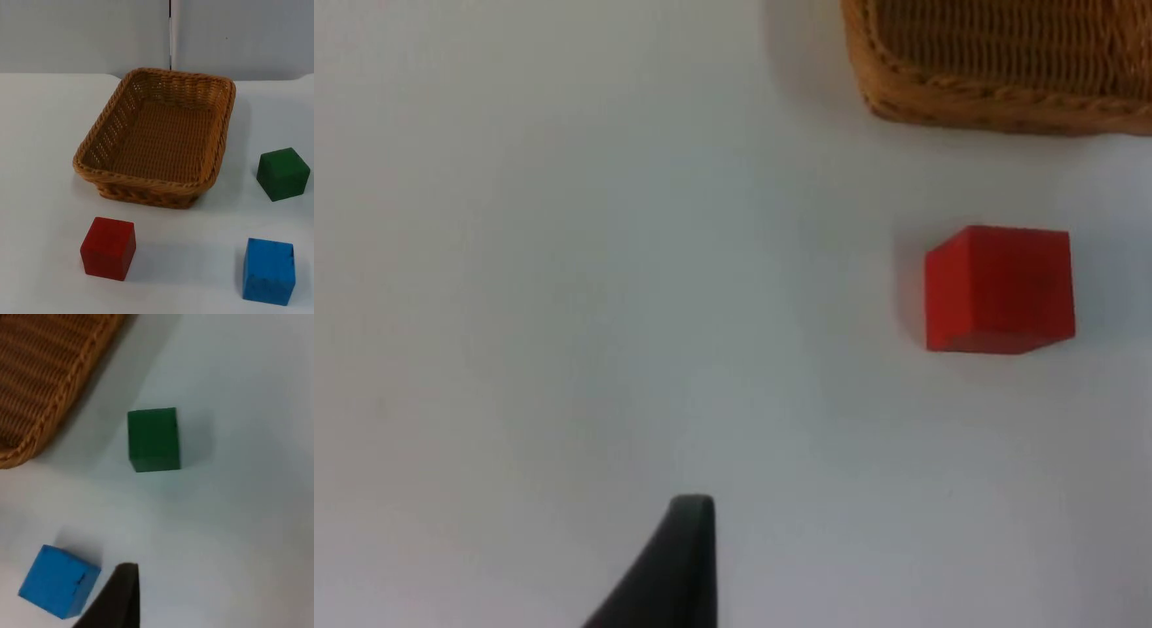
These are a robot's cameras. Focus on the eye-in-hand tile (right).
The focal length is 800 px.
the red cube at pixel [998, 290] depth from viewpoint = 34.8cm
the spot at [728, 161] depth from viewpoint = 39.2cm
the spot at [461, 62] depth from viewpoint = 37.7cm
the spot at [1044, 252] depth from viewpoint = 35.6cm
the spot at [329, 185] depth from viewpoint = 35.3cm
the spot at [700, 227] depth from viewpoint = 38.2cm
